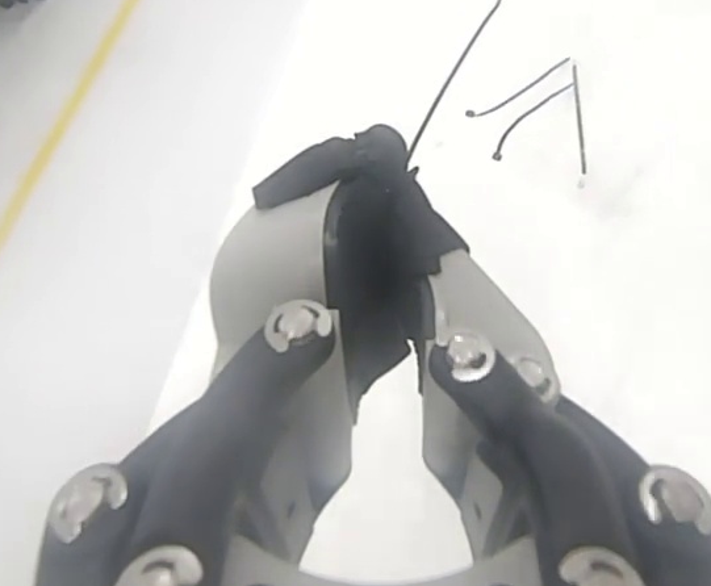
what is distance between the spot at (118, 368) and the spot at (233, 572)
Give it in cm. 153.1cm
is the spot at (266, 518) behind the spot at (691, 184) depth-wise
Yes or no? no
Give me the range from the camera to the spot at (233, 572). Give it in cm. 7.0cm
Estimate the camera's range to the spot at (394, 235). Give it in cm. 11.9cm
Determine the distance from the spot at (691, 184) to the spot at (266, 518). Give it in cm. 31.3cm
